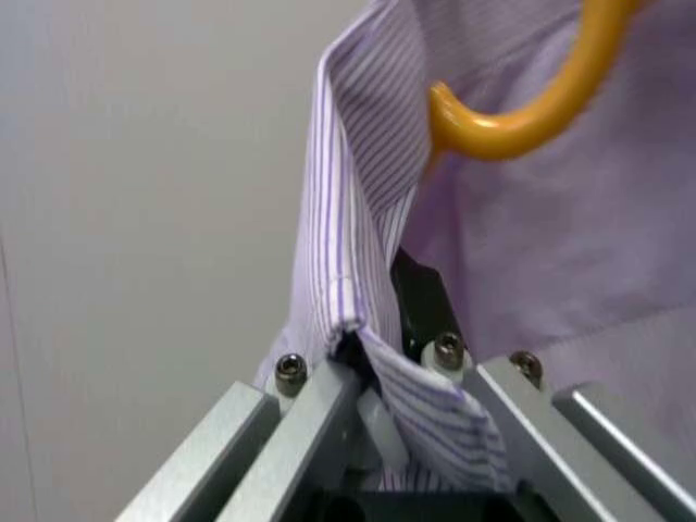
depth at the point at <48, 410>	0.387 meters
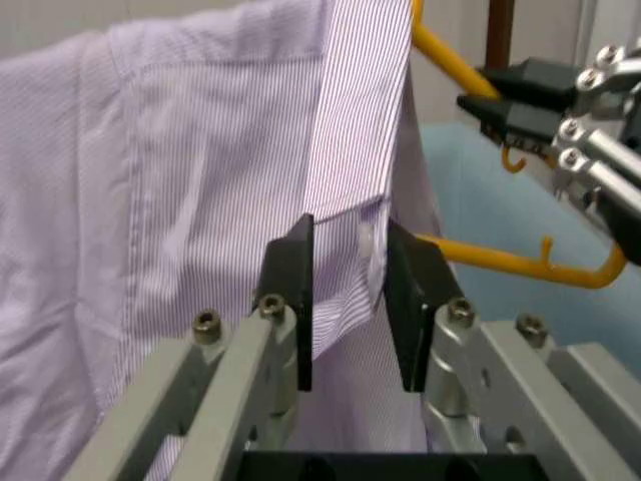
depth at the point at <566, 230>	0.539 meters
